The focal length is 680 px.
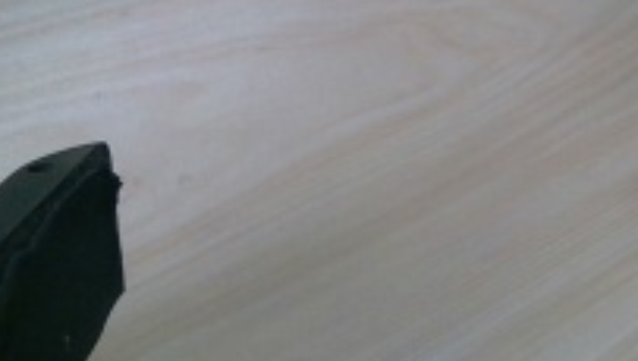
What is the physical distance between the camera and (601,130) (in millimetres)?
284

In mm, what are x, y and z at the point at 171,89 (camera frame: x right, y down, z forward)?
(-47, -29, 215)

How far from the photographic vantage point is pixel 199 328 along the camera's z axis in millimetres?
213

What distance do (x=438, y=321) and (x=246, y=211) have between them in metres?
0.080

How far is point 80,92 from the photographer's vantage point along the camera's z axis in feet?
0.671

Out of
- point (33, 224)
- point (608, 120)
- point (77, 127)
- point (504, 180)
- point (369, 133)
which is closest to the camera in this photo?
point (33, 224)

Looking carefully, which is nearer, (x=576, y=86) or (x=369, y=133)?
(x=369, y=133)

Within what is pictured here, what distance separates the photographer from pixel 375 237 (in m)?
0.238

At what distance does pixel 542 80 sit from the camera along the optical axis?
27.4cm

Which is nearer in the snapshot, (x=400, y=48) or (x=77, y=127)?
(x=77, y=127)

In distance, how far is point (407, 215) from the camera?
0.244 metres

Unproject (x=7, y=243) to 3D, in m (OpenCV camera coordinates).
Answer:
(-0.033, 0.007, 0.072)

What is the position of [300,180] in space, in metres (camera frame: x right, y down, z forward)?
(-0.006, 0.000, 0.229)

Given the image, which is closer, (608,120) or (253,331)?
(253,331)

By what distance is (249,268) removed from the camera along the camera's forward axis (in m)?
0.220

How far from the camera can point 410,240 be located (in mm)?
243

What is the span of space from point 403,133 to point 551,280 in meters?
0.084

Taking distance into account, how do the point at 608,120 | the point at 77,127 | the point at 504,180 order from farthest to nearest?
1. the point at 608,120
2. the point at 504,180
3. the point at 77,127

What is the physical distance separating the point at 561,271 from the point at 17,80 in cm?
20.6

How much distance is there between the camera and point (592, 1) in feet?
0.946

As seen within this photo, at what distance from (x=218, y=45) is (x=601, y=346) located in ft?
0.620

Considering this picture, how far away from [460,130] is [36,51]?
149 millimetres
